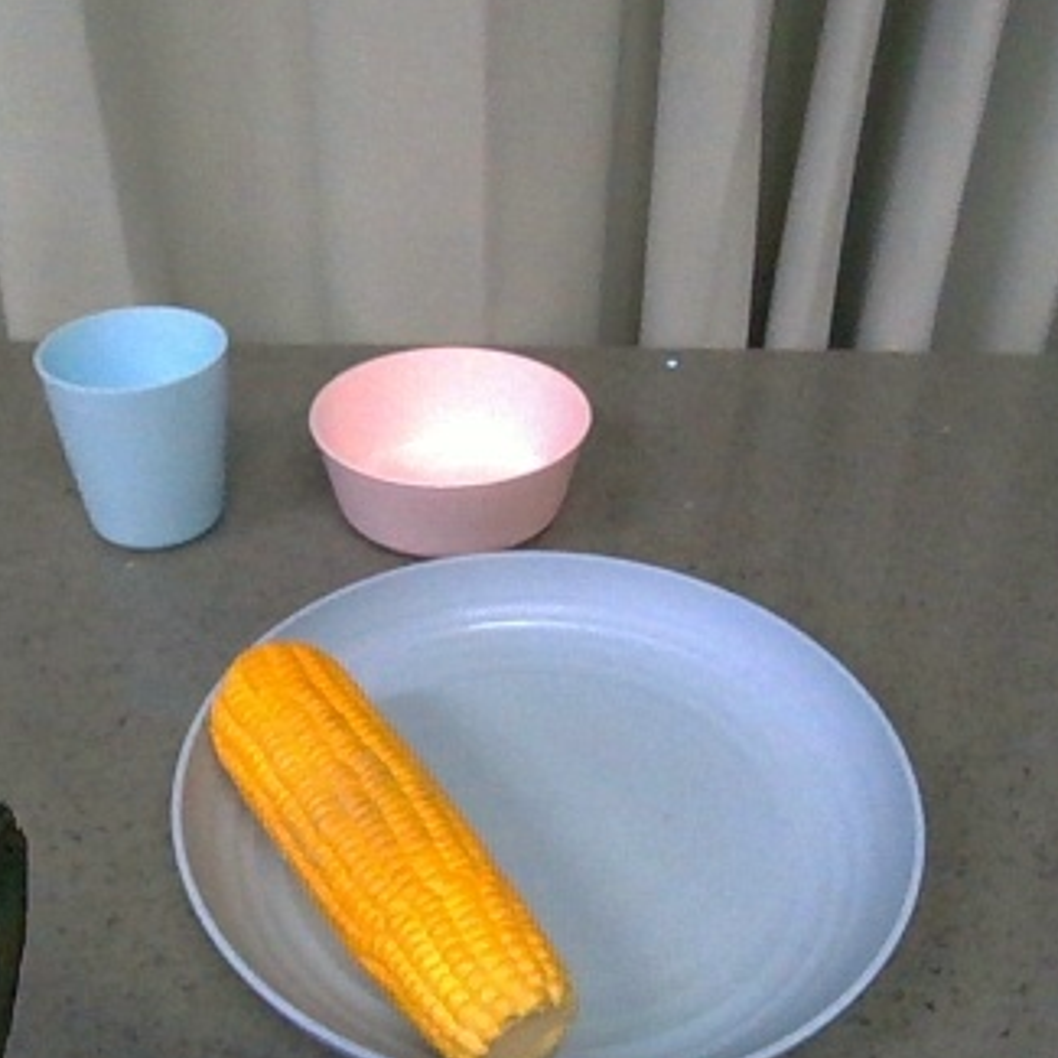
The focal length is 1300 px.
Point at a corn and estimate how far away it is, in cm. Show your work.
Position in the image: (389, 854)
Edges: (322, 907), (458, 811)
Apparent span = √((458 − 322)² + (907 − 811)²) = 166 px
Actual span ≈ 4.5 cm
Depth = focal length × actual span ÷ apparent span = 1300 × 4.5 ÷ 166 = 35.2 cm
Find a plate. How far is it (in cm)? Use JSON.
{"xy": [691, 789], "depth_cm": 42.5}
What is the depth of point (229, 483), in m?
0.595
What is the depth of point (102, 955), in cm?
37.5
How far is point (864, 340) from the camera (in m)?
0.716
